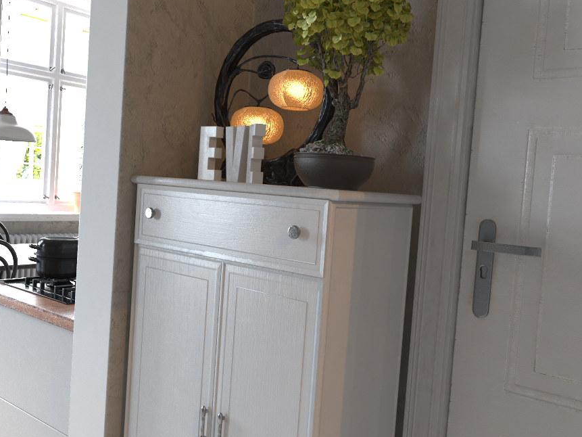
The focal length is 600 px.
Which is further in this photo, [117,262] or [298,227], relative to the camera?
[117,262]

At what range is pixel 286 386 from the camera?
1.26 m

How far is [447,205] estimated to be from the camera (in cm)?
141

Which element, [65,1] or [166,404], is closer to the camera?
[166,404]

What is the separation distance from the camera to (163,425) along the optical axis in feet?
4.96

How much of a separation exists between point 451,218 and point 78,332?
1.06 m

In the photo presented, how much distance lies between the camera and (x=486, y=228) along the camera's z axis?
1383 millimetres

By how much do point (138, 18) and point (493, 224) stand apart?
3.38 ft

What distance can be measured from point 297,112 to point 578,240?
2.81ft

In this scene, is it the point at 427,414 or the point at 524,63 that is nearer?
the point at 524,63

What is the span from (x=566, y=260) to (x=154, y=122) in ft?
3.54

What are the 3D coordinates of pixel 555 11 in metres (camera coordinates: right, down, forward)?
(0.58, -0.45, 1.30)

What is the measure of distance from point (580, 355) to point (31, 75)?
5.10 meters

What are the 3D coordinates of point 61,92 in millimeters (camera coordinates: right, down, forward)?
(-2068, -1138, 5422)

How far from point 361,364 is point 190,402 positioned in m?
0.44

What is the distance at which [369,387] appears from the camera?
53.6 inches

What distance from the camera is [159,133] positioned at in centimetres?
164

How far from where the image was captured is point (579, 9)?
126cm

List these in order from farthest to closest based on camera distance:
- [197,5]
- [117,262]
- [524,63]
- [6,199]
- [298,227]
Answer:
1. [6,199]
2. [197,5]
3. [117,262]
4. [524,63]
5. [298,227]

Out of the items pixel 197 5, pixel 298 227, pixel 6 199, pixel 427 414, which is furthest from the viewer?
pixel 6 199

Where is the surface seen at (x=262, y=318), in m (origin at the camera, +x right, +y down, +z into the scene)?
(-0.06, 0.22, 1.30)

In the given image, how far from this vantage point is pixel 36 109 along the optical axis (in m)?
8.93

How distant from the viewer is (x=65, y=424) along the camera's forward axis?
71.4 inches
